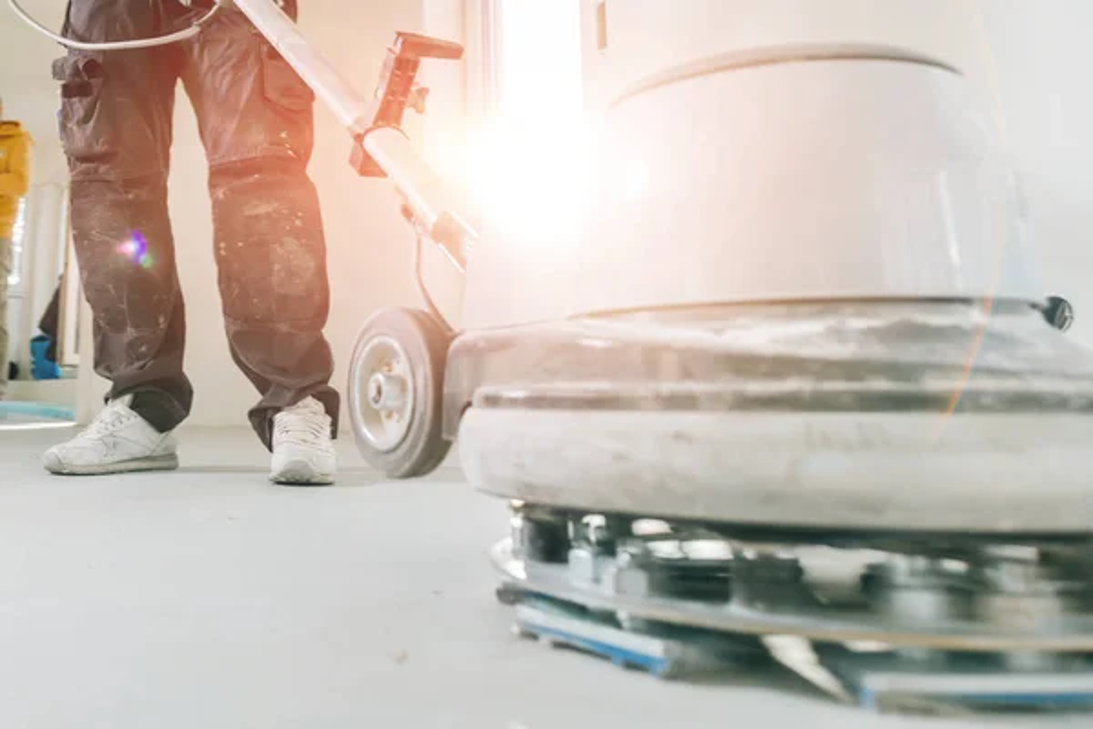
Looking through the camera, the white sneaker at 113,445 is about 8 feet away.
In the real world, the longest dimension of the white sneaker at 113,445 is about 1 foot.
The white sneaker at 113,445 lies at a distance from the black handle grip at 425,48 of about 4 feet.
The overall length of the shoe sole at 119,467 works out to 1 foot.
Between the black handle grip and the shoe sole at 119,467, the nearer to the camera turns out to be the black handle grip.
